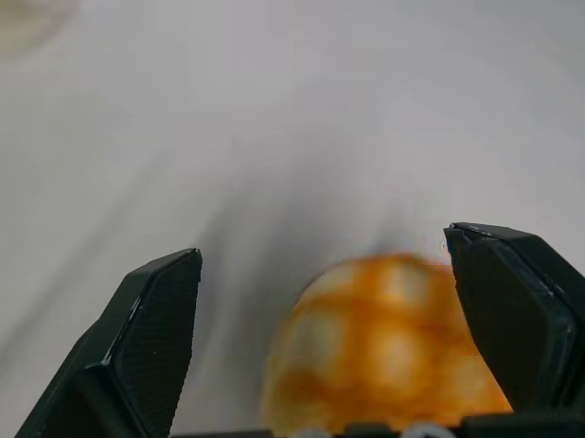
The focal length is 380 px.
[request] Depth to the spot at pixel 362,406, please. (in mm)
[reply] about 86 mm
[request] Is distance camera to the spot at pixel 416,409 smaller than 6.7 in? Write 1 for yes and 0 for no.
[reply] 1
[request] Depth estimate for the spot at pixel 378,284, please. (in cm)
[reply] about 10.3 cm
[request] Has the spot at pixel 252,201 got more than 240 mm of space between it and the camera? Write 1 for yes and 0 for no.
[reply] 0
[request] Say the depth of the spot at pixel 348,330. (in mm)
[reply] about 95 mm
